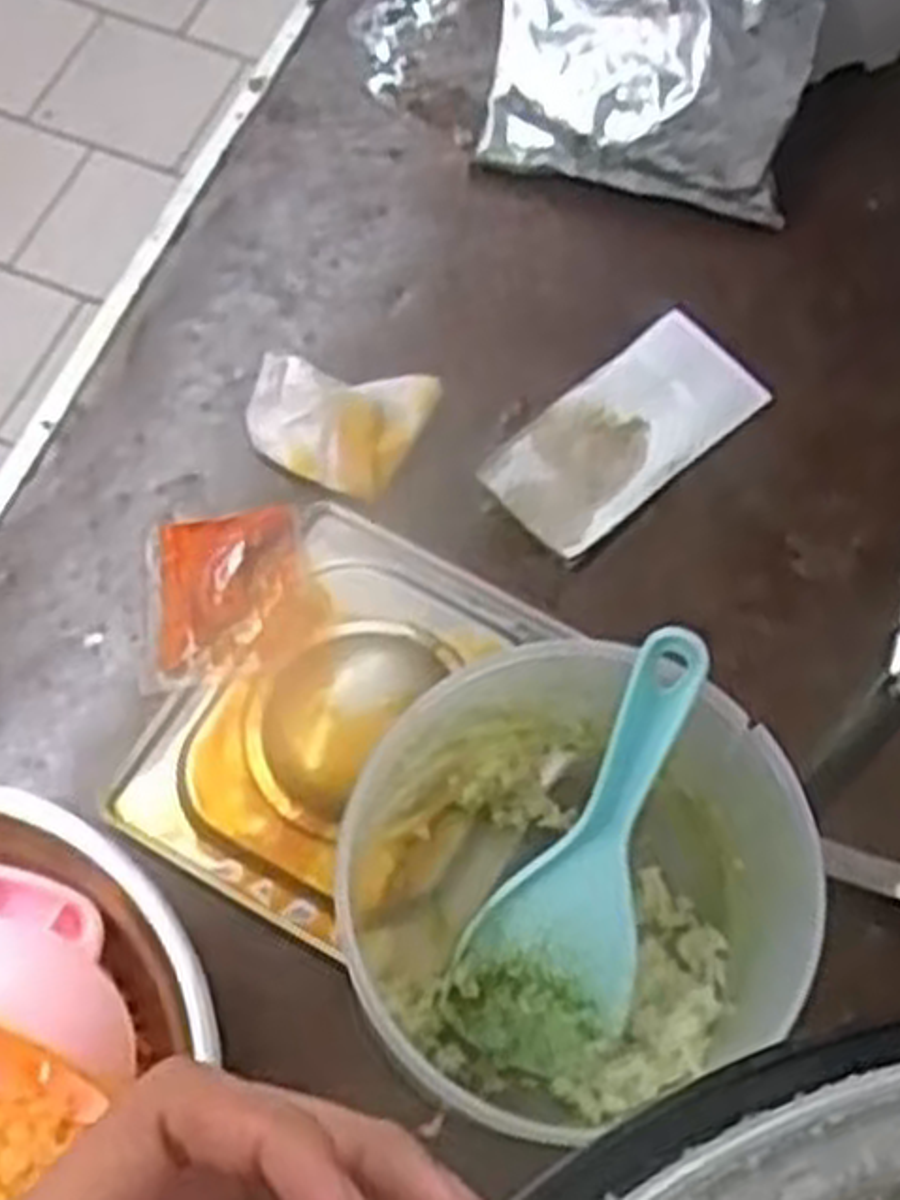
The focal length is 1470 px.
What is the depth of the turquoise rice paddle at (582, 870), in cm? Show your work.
Edges: (691, 629), (548, 970)
Real size ≈ 13.9 cm
Apparent size = √((691 - 548)² + (970 - 629)²) = 370 px
Distance = focal length · real size / apparent size = 1470 · 13.9 / 370 = 55.2 cm
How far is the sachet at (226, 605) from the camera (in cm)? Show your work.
Edges: (220, 515), (220, 668)
Real size ≈ 7.0 cm
Apparent size = 668 - 515 = 153 px
Distance = focal length · real size / apparent size = 1470 · 7.0 / 153 = 67.3 cm
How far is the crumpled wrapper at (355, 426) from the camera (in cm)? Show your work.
Edges: (245, 411), (419, 436)
Real size ≈ 8.5 cm
Apparent size = √((419 - 245)² + (436 - 411)²) = 176 px
Distance = focal length · real size / apparent size = 1470 · 8.5 / 176 = 71.0 cm
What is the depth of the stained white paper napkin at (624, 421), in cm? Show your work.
Edges: (514, 520), (725, 349)
Real size ≈ 13.3 cm
Apparent size = √((725 - 514)² + (520 - 349)²) = 272 px
Distance = focal length · real size / apparent size = 1470 · 13.3 / 272 = 71.9 cm
